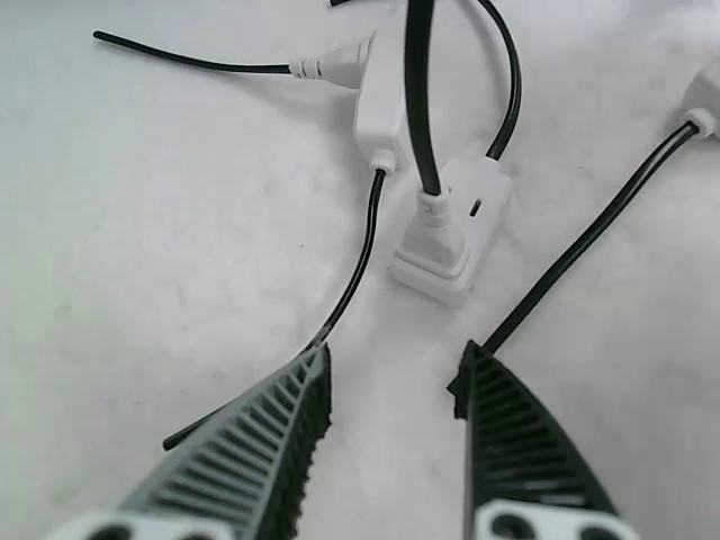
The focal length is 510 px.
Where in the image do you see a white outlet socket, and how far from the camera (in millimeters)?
(478, 197), 190 millimeters

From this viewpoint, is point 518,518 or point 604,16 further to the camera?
point 604,16

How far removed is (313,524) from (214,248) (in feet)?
0.389

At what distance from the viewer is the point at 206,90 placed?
25.4 cm

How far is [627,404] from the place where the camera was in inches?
6.75

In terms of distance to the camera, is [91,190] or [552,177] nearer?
[552,177]

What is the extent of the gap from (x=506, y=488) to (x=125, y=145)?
0.240 m

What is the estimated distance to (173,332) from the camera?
0.687 ft

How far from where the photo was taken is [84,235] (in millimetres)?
234

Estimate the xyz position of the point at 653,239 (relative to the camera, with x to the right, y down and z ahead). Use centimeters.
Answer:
(10.8, -1.1, 18.7)

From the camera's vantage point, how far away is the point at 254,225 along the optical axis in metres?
0.223

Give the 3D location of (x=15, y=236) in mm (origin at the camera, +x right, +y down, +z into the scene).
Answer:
(-164, -15, 242)

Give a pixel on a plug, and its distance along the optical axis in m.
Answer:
(433,231), 0.160 m

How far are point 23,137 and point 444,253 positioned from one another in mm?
237

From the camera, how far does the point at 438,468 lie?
6.95 inches

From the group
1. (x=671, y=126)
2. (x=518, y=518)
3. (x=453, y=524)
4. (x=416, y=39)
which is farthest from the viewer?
(x=671, y=126)

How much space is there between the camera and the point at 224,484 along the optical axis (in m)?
0.085

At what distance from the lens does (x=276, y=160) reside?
232 millimetres

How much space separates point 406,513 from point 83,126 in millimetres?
239
